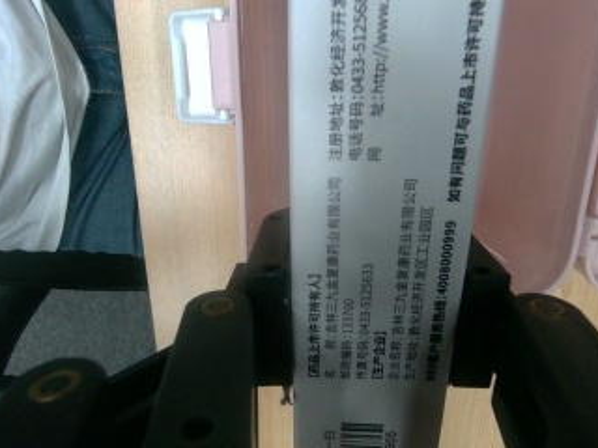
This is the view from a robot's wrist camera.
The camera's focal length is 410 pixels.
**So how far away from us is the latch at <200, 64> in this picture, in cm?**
17.4

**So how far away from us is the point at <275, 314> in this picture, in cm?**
7.6

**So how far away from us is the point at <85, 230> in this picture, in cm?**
36.9

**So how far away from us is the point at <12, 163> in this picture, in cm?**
30.2

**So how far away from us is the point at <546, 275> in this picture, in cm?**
20.1

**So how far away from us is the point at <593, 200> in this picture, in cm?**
18.3

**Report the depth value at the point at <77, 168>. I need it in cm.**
33.3

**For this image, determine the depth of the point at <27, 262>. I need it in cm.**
46.9

